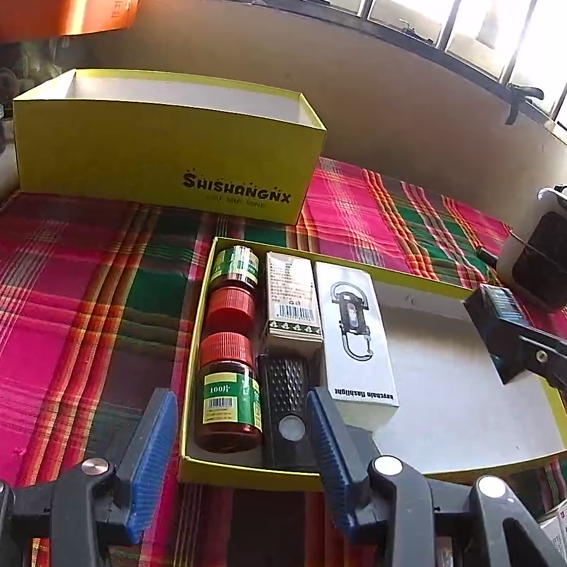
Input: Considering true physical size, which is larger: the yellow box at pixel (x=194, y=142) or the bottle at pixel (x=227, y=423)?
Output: the yellow box
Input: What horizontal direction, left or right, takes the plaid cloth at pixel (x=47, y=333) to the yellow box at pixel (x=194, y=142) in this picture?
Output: right
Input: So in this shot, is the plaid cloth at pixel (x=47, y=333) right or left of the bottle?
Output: left
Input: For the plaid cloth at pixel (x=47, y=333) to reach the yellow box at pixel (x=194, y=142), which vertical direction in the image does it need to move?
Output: up
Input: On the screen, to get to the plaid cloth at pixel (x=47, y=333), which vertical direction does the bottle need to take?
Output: up
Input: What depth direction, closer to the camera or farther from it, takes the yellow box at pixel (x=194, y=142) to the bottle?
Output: closer
